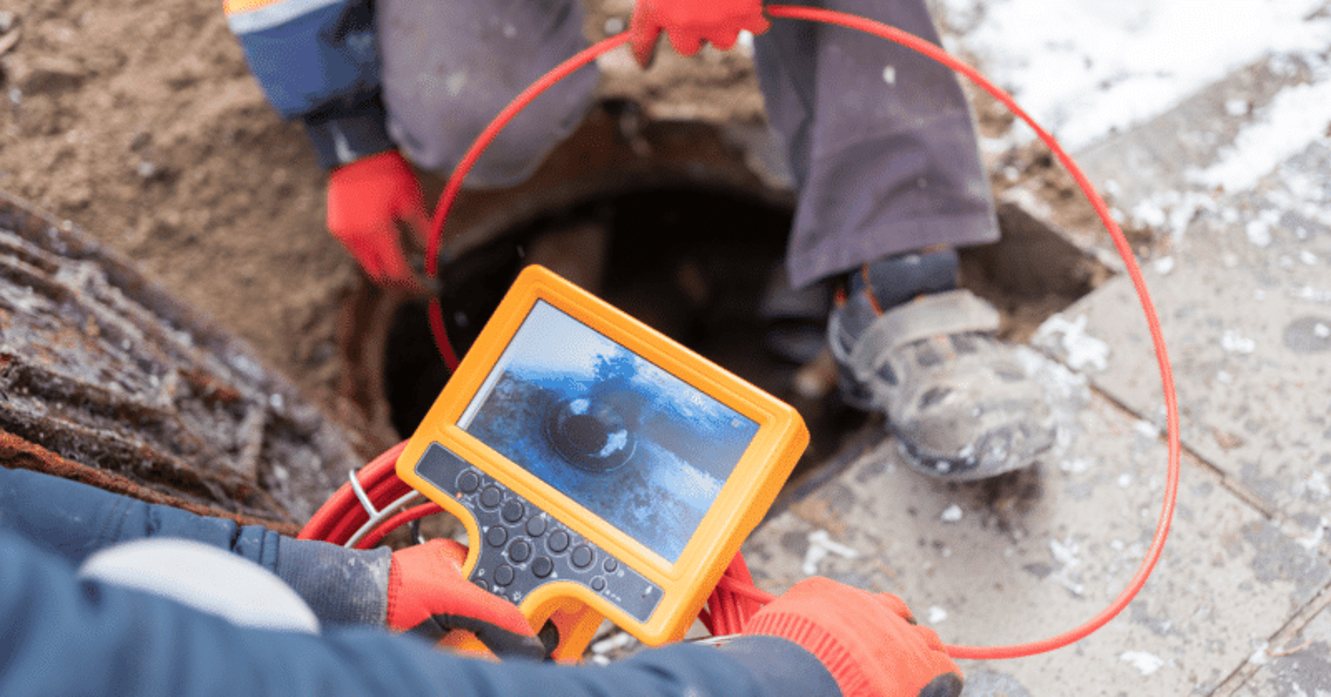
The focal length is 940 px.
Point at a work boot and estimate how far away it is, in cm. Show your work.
Position in the image: (939, 370)
Endpoints: (855, 273), (1024, 466)
Apparent size = √((1024 - 855)² + (466 - 273)²) = 257 px
Actual size ≈ 19.2 cm
Depth = focal length · actual size / apparent size = 940 · 19.2 / 257 = 70.2 cm
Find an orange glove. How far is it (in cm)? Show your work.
Position in the image: (453, 601)
Endpoints: (390, 566), (544, 654)
Apparent size = √((544 - 390)² + (654 - 566)²) = 177 px
Actual size ≈ 9.9 cm
Depth = focal length · actual size / apparent size = 940 · 9.9 / 177 = 52.6 cm
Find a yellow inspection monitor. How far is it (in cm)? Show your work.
Position in the image: (598, 463)
Endpoints: (445, 390), (747, 533)
Apparent size = √((747 - 445)² + (533 - 390)²) = 334 px
Actual size ≈ 20.4 cm
Depth = focal length · actual size / apparent size = 940 · 20.4 / 334 = 57.4 cm
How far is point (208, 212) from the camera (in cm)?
97.9
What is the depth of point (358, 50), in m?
0.773
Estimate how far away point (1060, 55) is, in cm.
93.7
